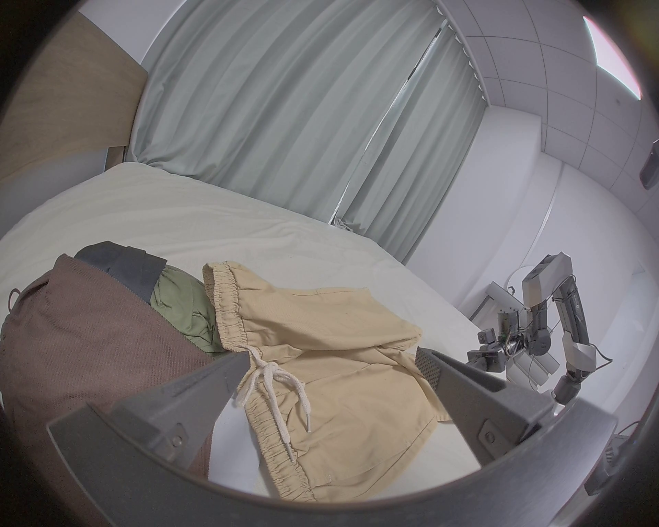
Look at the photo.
Which is farther from the spot the photo was taken from, the spot at pixel (235, 198) or the spot at pixel (385, 109)?
spot at pixel (385, 109)

Which of the spot at pixel (489, 262) or the spot at pixel (310, 126) is the shorter distance from the camera?
spot at pixel (310, 126)

What's the range from the camera to the spot at pixel (412, 415) (centimetres)? Digits only.
22.0

For this image, determine the depth of the spot at pixel (390, 351). Measure in centimetres. Digits only.
30.3

distance from camera to the spot at pixel (214, 306) (centimetres)? Digits only.
20.9

